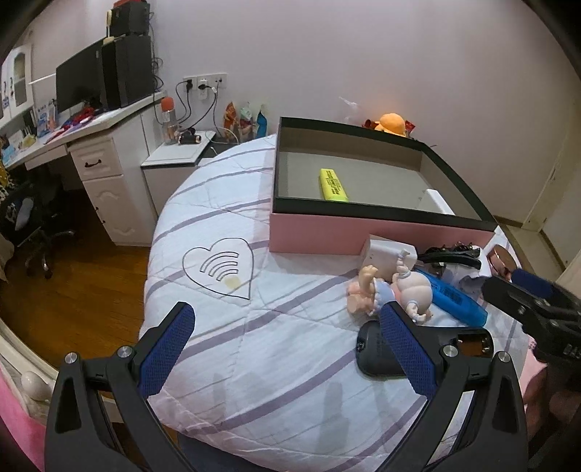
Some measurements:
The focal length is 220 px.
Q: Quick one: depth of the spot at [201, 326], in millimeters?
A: 150 mm
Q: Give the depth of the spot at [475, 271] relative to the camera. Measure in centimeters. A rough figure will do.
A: 15 cm
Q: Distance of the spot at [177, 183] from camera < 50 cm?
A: No
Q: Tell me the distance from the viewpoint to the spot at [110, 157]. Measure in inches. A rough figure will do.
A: 27 in
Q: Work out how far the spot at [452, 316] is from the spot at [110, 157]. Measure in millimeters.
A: 1109 mm
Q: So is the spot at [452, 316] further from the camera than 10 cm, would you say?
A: Yes
